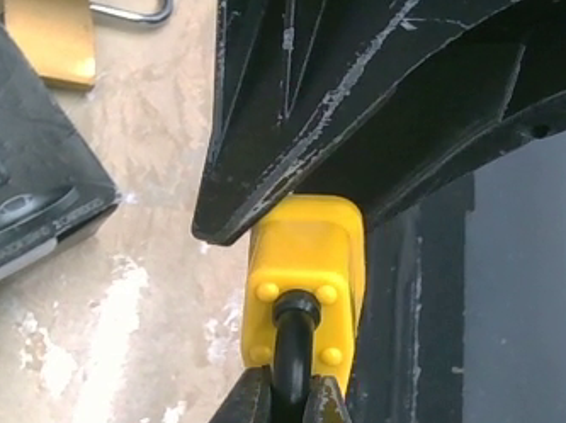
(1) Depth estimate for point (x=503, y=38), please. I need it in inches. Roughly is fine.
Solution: 7 inches
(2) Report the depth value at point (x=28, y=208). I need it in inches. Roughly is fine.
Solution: 13 inches
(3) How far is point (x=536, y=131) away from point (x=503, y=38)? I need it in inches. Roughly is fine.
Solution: 1 inch
